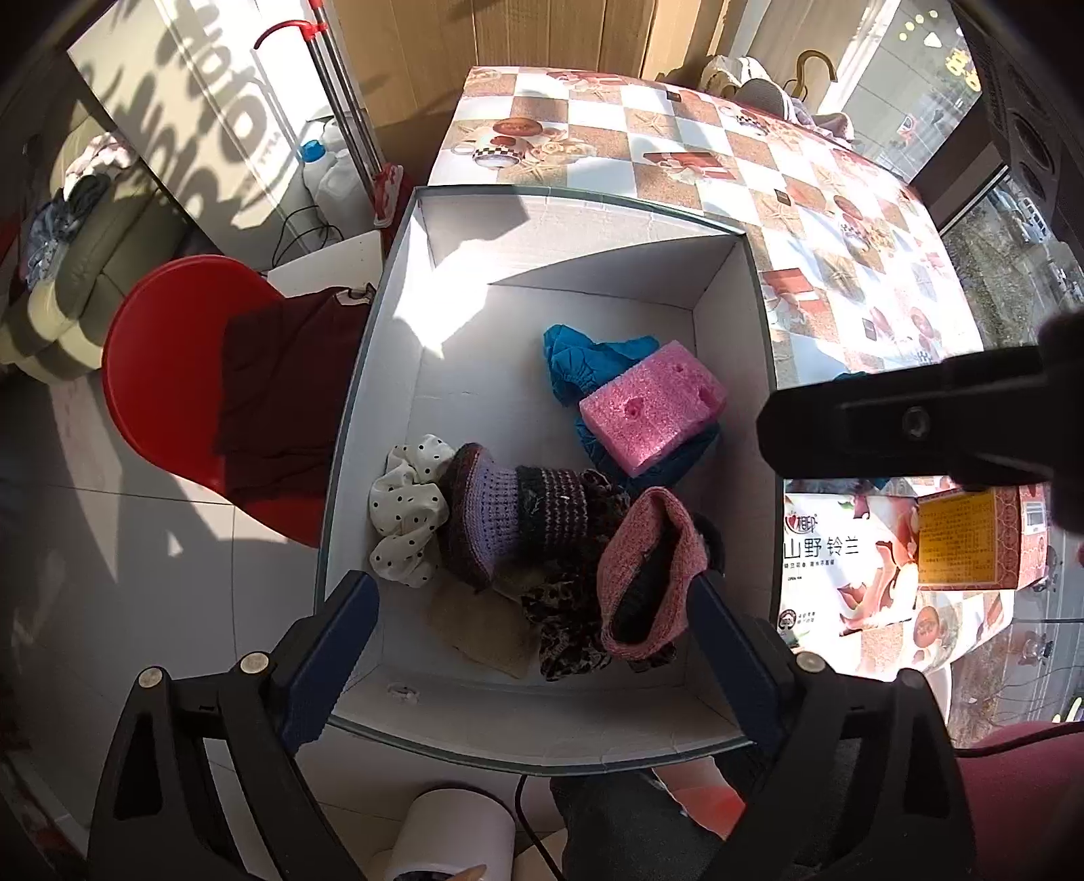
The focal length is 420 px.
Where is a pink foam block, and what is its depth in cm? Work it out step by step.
Pixel: (664, 399)
Edge pixels: (628, 370), (682, 443)
Apparent size = √((682 − 628)² + (443 − 370)²) = 91 px
Real size ≈ 4.9 cm
Distance = focal length × real size / apparent size = 420 × 4.9 / 91 = 22.6 cm
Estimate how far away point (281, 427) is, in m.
0.52
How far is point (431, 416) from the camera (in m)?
0.27
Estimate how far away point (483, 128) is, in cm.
34.0
